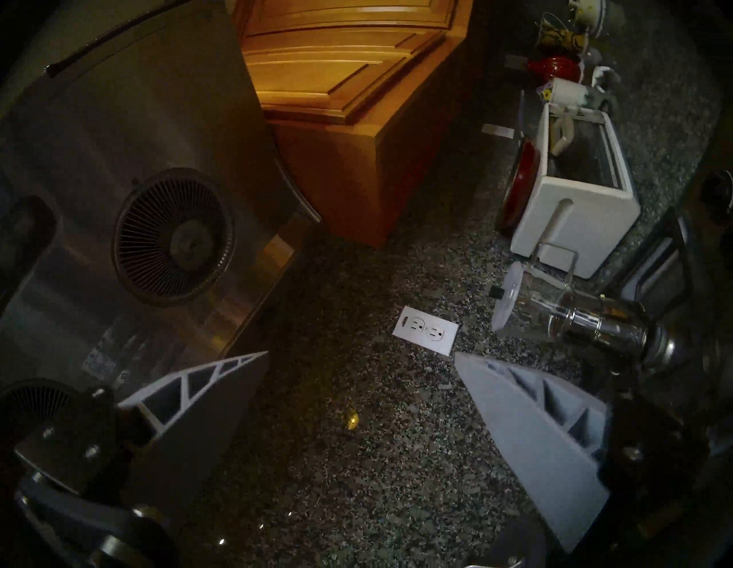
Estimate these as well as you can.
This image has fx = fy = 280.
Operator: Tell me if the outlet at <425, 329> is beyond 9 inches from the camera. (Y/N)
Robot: Y
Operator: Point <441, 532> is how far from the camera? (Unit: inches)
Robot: about 13.8 inches
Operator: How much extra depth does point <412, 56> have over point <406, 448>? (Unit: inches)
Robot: about 7.0 inches
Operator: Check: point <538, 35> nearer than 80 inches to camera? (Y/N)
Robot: Y
